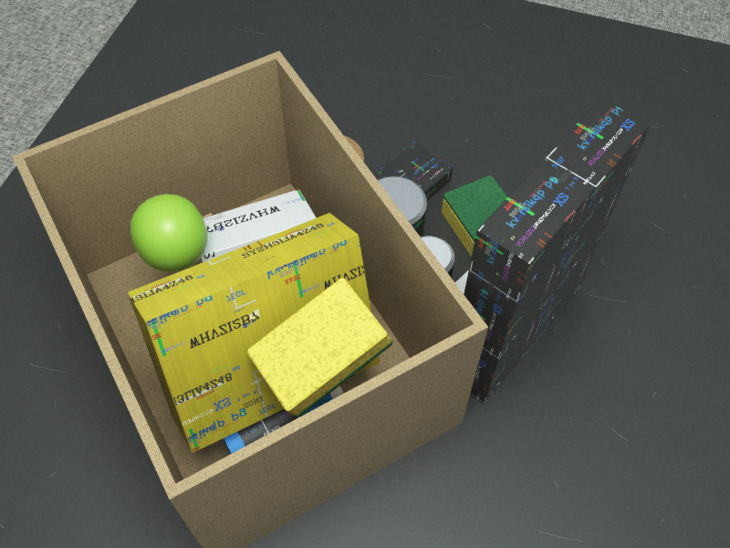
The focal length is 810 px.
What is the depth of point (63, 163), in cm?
83.7
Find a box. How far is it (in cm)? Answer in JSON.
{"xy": [234, 315], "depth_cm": 74.6}
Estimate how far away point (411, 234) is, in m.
0.757
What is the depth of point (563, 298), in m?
0.921
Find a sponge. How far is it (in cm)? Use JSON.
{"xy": [318, 348], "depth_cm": 73.6}
